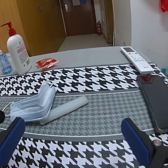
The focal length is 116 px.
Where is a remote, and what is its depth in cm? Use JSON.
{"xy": [136, 59], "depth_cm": 31.5}
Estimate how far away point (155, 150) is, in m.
0.055
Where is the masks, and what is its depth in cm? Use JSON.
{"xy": [35, 105], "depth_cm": 19.9}
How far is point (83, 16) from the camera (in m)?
3.210
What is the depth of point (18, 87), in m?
0.335
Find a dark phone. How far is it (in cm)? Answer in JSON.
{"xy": [160, 102], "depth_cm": 18.4}
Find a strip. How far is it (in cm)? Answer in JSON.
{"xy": [67, 109], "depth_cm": 22.5}
